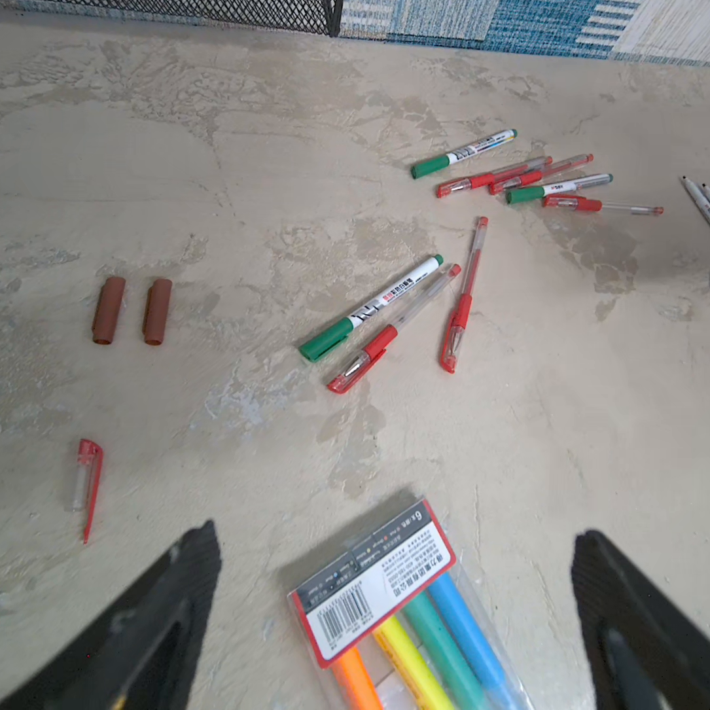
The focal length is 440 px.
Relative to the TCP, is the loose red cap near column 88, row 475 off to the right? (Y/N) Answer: N
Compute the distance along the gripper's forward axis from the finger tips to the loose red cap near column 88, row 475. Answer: 12.3 cm
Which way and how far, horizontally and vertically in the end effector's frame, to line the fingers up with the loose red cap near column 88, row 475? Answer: left: 17.2 cm, then down: 10.6 cm
